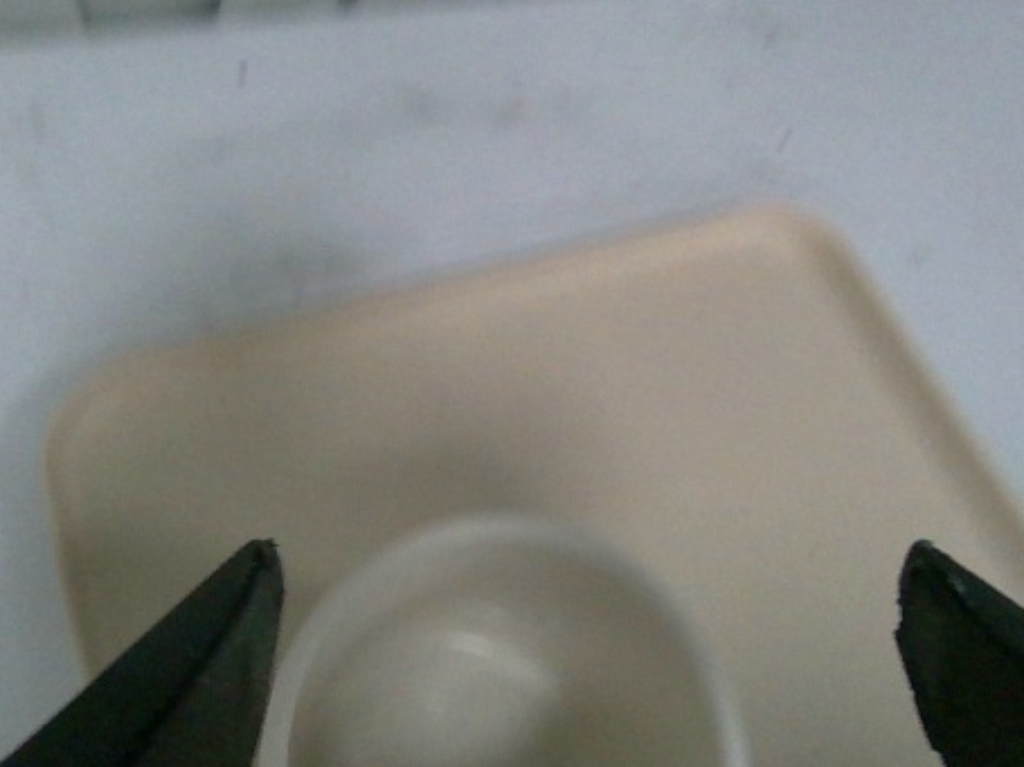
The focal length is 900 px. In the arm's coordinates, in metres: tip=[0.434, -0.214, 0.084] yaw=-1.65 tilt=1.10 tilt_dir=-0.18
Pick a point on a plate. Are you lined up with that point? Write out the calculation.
Plate: at (674, 367)
Spot straight below the gripper: (385, 759)
Error right in the picture ≈ 0.094 m
Error up in the picture ≈ 0.134 m
Picture right, in the arm's axes = (cos(yaw), sin(yaw)) = (cos(-1.65), sin(-1.65)) = (-0.079, -0.997)
Picture up, in the arm's axes = (-sin(yaw), cos(yaw)) = (0.997, -0.079)
Move = error right × picture right + error up × picture up = 0.094 × (-0.079, -0.997) + 0.134 × (0.997, -0.079) = (0.126, -0.104) m
New position = tip + move = (0.434, -0.214) + (0.126, -0.104) = (0.560, -0.318) m
Distance to move = √(0.126² + (-0.104)²) = 0.163 m
Lined up (within 0.02 m)? 0.163 ≥ 0.02, so no
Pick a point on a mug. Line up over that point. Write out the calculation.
Mug: at (505, 705)
Spot straight below the gripper: (385, 759)
Error right in the picture ≈ 0.033 m
Error up in the picture ≈ 0.016 m
Picture right, in the arm's axes = (cos(yaw), sin(yaw)) = (cos(-1.65), sin(-1.65)) = (-0.079, -0.997)
Picture up, in the arm's axes = (-sin(yaw), cos(yaw)) = (0.997, -0.079)
Move = error right × picture right + error up × picture up = 0.033 × (-0.079, -0.997) + 0.016 × (0.997, -0.079) = (0.013, -0.034) m
New position = tip + move = (0.434, -0.214) + (0.013, -0.034) = (0.447, -0.248) m
Distance to move = √(0.013² + (-0.034)²) = 0.036 m
Lined up to begin with (within 0.02 m)? 0.036 ≥ 0.02, so no
